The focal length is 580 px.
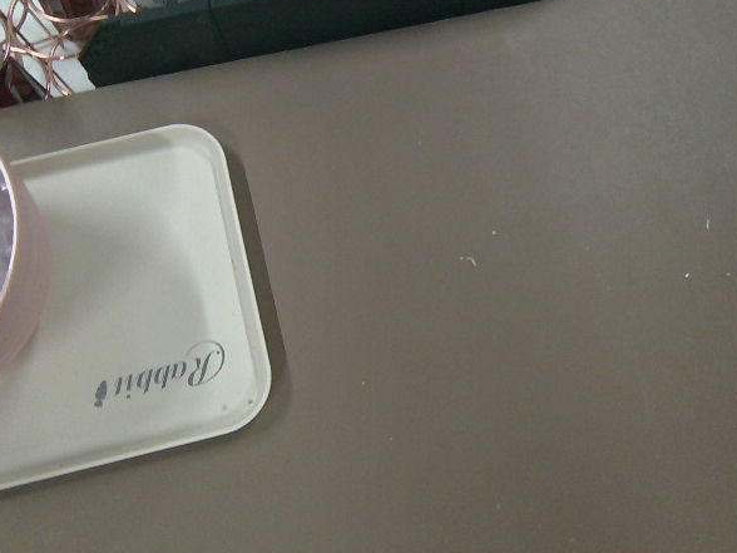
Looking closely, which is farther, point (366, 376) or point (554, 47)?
point (554, 47)

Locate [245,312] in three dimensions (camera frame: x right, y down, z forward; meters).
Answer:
(-0.082, 0.024, 0.389)

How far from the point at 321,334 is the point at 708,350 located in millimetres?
255

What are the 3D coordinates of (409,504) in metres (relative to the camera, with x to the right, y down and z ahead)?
(0.025, 0.142, 0.359)

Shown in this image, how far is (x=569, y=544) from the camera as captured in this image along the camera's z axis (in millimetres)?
351

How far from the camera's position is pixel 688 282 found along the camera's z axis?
0.392 m

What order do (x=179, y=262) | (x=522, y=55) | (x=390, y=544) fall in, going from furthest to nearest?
1. (x=522, y=55)
2. (x=179, y=262)
3. (x=390, y=544)

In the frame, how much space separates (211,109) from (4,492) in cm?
29.1

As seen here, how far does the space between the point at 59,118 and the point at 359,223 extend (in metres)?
0.237

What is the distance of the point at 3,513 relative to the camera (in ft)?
1.191

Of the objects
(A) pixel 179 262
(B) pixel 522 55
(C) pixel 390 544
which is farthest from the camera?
(B) pixel 522 55

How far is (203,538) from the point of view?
0.357m

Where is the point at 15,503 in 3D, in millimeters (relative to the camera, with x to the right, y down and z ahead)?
(-222, 143, 364)

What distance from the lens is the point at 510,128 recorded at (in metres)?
0.425

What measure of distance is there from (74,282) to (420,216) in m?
0.240

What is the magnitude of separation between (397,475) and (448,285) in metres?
0.128

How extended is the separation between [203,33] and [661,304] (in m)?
0.384

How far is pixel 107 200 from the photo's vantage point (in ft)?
1.342

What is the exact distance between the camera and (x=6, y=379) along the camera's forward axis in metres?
0.378

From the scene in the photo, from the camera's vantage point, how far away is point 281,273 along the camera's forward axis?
400 mm

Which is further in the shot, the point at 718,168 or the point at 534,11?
the point at 534,11

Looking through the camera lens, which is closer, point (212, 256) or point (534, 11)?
point (212, 256)

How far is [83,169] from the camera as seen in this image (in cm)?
41.4
